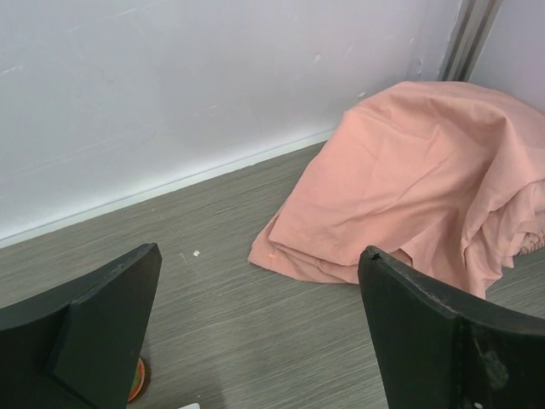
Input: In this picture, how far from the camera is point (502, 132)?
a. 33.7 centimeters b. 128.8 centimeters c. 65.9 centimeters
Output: a. 33.7 centimeters
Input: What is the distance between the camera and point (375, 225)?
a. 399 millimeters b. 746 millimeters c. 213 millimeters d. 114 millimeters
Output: a. 399 millimeters
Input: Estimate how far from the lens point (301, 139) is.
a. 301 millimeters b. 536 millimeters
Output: b. 536 millimeters
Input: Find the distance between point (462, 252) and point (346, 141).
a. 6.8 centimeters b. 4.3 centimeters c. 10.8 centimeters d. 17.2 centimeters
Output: d. 17.2 centimeters
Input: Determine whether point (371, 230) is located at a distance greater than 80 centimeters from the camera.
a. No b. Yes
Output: a. No
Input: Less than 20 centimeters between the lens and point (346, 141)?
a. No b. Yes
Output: a. No
